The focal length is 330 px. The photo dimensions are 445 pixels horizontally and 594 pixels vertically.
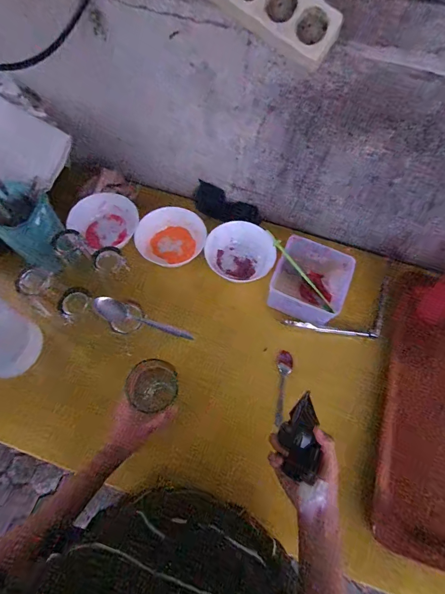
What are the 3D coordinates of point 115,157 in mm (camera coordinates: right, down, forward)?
(-220, -288, 681)

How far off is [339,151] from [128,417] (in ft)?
1.838

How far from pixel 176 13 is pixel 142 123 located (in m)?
0.214

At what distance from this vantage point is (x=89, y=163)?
2.276ft

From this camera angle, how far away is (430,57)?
41.5 centimetres

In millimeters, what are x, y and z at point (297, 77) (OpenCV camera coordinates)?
(109, -317, 477)

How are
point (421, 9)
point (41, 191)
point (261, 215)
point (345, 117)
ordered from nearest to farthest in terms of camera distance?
point (421, 9)
point (345, 117)
point (41, 191)
point (261, 215)

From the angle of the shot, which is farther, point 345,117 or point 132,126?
point 132,126

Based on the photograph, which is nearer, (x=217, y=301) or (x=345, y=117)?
(x=345, y=117)

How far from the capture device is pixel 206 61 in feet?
1.635

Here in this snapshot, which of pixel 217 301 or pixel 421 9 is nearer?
pixel 421 9

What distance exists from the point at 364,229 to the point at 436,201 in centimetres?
13.9

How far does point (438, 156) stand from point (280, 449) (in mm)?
503

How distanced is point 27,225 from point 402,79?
0.608m

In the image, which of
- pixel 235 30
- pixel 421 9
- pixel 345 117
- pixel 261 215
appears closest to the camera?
pixel 421 9

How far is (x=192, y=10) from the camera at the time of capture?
1.453ft

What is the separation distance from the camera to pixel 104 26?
1.610 ft

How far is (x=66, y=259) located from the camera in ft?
1.904

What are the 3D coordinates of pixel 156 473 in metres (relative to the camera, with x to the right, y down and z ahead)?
(-0.113, 0.301, 0.563)

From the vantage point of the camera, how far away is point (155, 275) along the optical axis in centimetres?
70.2

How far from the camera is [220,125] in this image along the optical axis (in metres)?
0.591

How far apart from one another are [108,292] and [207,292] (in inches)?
8.25

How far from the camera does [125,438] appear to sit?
509 millimetres
